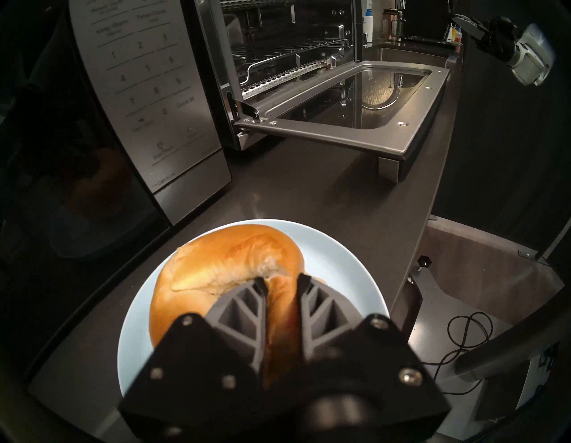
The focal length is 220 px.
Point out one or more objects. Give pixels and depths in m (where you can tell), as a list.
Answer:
- wire rack (308, 47)
- golden-brown bagel (223, 262)
- pale blue plate (342, 262): 0.159 m

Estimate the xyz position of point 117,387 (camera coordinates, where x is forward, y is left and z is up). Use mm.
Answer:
(123, 120, -121)

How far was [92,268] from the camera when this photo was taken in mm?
157

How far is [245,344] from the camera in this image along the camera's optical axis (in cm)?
7.2

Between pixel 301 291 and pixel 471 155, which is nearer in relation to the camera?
pixel 301 291

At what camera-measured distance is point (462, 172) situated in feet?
3.224

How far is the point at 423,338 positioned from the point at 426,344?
0.027 metres

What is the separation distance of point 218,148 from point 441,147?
1.002 feet

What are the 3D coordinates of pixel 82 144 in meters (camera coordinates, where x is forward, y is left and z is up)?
(0.121, 0.136, 0.051)

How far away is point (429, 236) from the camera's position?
3.840ft

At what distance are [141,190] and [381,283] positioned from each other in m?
0.210

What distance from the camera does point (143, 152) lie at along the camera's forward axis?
0.525 ft

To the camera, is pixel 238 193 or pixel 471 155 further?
pixel 471 155

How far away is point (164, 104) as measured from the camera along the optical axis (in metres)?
0.158

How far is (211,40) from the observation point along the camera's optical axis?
0.186 m

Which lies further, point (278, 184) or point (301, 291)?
point (278, 184)

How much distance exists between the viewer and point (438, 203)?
116.8 centimetres

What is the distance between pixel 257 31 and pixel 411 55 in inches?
42.22
